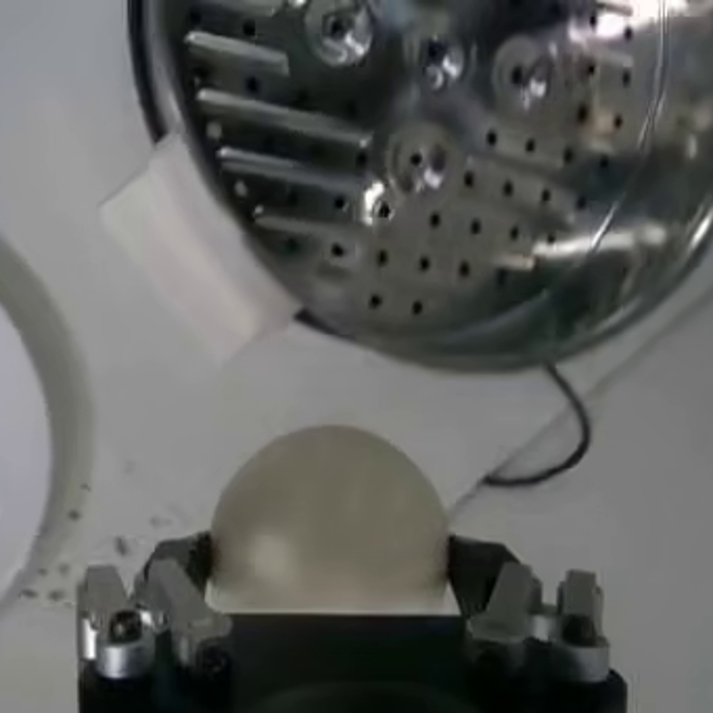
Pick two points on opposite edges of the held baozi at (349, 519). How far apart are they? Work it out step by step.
Actual size ~ 7.7 cm
Edges: (214, 519), (446, 519)
Size in the image = 446 - 214 = 232 px
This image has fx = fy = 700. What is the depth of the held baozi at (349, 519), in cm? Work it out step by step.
Distance from the camera = focal length * actual size / size in the image = 700 * 7.7 / 232 = 23.2 cm
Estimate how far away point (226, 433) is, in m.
0.499
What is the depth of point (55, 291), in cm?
44.8
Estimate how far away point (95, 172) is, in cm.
44.2
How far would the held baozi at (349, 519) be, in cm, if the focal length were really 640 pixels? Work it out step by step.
Distance from the camera = focal length * actual size / size in the image = 640 * 7.7 / 232 = 21.2 cm
